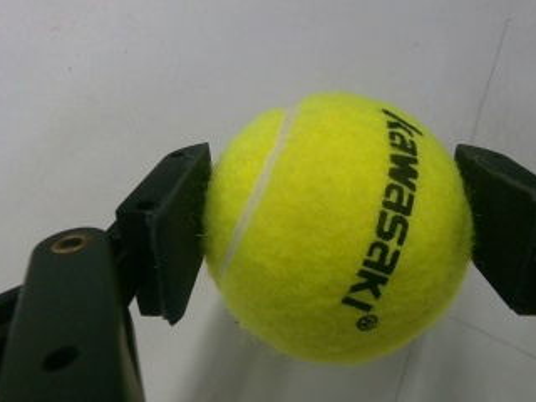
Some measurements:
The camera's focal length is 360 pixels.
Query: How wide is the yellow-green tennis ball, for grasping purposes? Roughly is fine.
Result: 64 millimetres.
